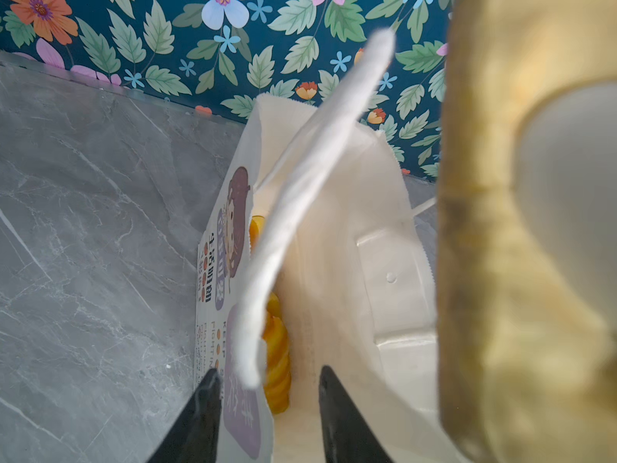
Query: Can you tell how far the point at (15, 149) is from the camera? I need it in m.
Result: 0.307 m.
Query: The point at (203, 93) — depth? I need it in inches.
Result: 18.2 in.
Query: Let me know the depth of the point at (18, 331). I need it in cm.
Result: 24.8 cm.
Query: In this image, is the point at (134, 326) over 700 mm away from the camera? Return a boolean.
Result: False
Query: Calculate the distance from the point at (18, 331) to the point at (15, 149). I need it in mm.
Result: 238 mm.
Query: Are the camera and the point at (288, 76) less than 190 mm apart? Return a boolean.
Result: False
